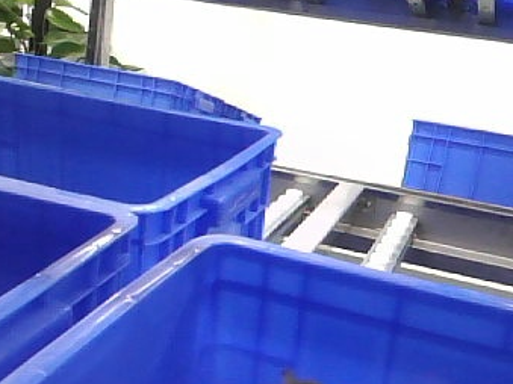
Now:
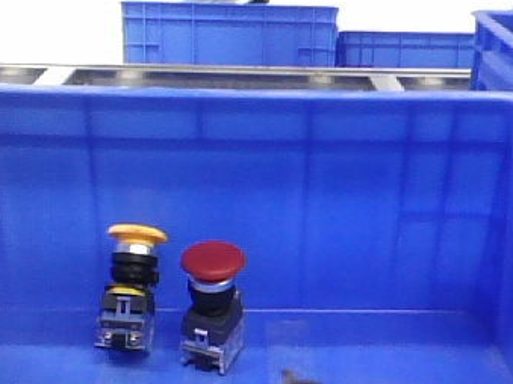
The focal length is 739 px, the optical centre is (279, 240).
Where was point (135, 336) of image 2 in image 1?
out of view
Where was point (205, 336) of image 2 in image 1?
out of view
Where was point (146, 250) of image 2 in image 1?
out of view
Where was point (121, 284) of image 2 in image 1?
out of view
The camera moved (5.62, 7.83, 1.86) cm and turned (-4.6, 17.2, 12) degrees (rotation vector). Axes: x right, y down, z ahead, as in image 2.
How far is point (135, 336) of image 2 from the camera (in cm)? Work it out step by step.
Match in image 1: out of view, so can't triangulate
Depth by eye ≈ 46.2 cm
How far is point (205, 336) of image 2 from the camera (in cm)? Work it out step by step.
Match in image 1: out of view, so can't triangulate
Depth by eye ≈ 45.4 cm
